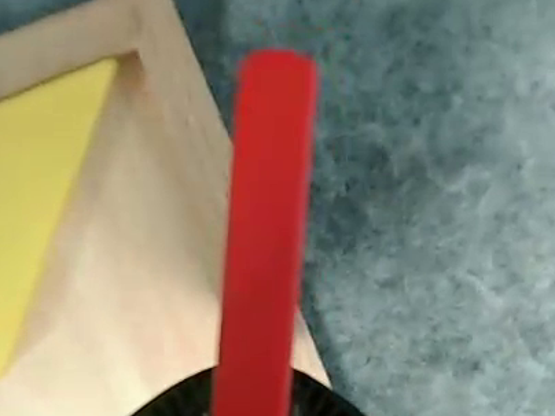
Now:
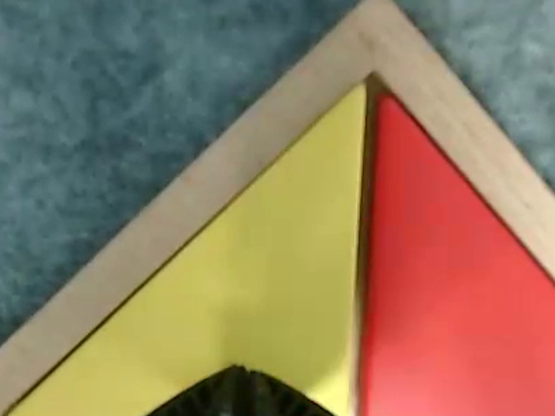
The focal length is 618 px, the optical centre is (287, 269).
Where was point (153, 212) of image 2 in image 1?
out of view
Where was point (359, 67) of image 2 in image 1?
[123, 40]
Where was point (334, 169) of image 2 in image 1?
[72, 118]
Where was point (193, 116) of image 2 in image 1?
out of view
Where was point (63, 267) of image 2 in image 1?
out of view
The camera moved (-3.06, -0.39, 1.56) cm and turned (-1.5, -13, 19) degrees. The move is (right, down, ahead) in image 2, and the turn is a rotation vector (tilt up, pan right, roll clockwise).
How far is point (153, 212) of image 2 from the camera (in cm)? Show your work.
Match in image 1: out of view, so can't triangulate
Estimated depth ≈ 11.5 cm
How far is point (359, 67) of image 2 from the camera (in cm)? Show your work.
Match in image 1: (123, 40)
Lens distortion: small
Without the rotation = (123, 40) rotated by (1.5, 13, -19) degrees = (199, 74)
Disparity in x = 199 − 359 = -160 px
Pixels from centre = 199 − 287 = -88 px
Depth = (focal length × move right − pixels from centre × move ahead) / disparity = (618 × (-3.06) − (-88) × 1.56) / (-160) = (-1891.08 − (-137.28)) / (-160) = -1753.8 / (-160) = 11.0 cm
